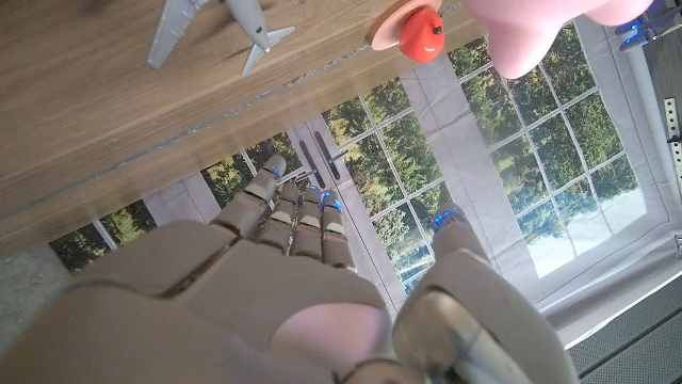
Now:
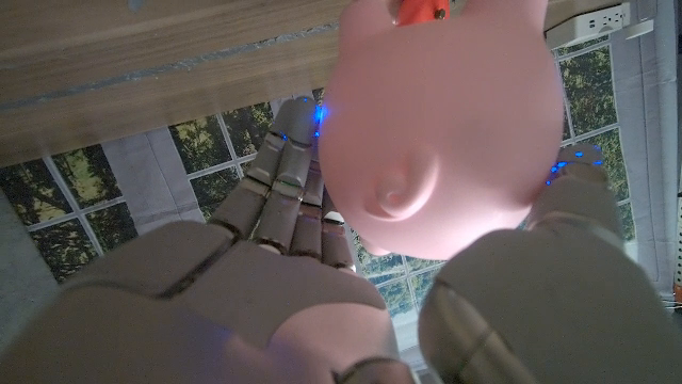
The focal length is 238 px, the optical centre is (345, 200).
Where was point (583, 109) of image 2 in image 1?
[563, 80]
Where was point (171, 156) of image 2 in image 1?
[205, 196]
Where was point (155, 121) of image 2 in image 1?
[188, 169]
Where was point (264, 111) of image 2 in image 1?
[283, 140]
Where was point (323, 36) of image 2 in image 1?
[339, 65]
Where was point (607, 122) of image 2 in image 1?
[587, 87]
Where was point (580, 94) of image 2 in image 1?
[557, 68]
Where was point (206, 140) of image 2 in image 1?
[235, 176]
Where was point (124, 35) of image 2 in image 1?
[200, 96]
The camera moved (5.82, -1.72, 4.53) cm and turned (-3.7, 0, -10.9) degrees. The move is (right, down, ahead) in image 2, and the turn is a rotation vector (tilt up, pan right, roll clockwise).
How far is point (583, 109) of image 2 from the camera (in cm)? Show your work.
Match in image 1: (563, 80)
Lens distortion: small, but non-square pixels can throw off triangulation
Estimated depth ≈ 61.9 cm
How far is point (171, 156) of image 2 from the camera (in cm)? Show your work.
Match in image 1: (205, 196)
Lens distortion: small
With the camera's turn undone = (205, 196) rotated by (3.7, 0, 10.9) degrees = (209, 154)
Disparity in x = 209 - 171 = 38 px
Pixels from centre = 209 - 345 = -136 px
Depth = (focal length × move right - pixels from centre × move ahead) / disparity = (238 × 5.82 - (-136) × 4.53) / 38 = (1385.16 - (-616.08)) / 38 = 2001.24 / 38 = 52.7 cm
